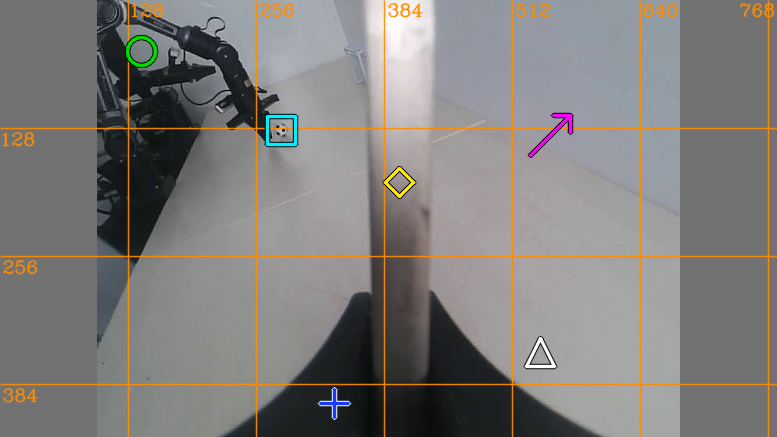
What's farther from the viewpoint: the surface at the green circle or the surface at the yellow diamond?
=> surface at the green circle
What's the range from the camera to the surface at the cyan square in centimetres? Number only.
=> 122.8
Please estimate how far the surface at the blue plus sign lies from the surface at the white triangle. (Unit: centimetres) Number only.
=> 35.6
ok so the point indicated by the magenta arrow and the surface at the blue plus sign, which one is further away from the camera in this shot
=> point indicated by the magenta arrow
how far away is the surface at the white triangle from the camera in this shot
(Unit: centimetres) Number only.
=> 38.4
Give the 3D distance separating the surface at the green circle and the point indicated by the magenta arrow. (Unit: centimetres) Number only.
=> 165.6
